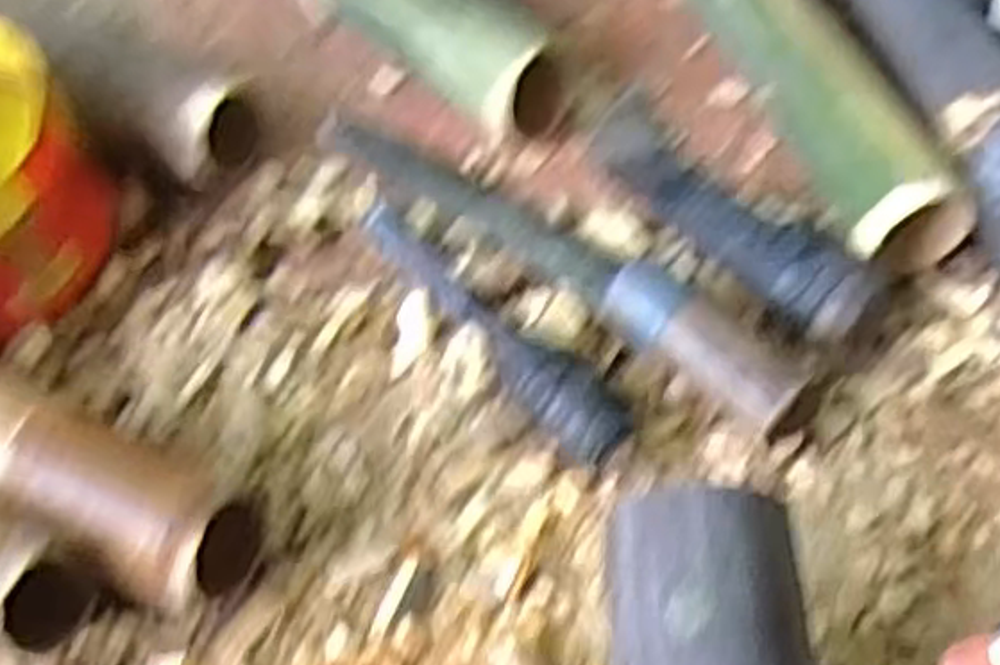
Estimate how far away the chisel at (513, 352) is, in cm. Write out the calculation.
Endpoints: (376, 197), (617, 453)
Real size ≈ 17.2 cm
Size in the image = √((617 − 376)² + (453 − 197)²) = 352 px
Focal length ≈ 1180 px
Depth = focal length × real size ÷ size in the image = 1180 × 17.2 ÷ 352 = 57.7 cm
